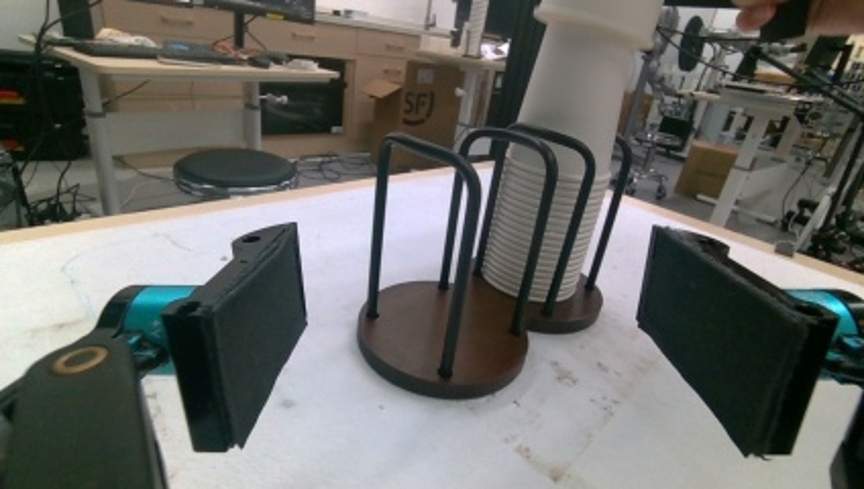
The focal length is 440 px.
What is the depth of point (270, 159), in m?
1.284
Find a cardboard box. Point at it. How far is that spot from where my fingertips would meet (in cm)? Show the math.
Where the fingertips would meet: at (472, 268), depth ~ 11.2 cm
Cardboard box: at (710, 161), depth ~ 343.4 cm
Ahead = object depth - fingertip depth = 343.4 - 11.2 = 332.2 cm
Right of the fingertips ~ 218.5 cm
Down from the fingertips ~ -63.8 cm
Straight-line distance = sqrt(ahead**2 + right**2 + down**2) = sqrt(332.2**2 + 218.5**2 + (-63.8)**2) = 402.7 cm
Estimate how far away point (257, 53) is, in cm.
154.4
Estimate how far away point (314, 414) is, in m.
0.212
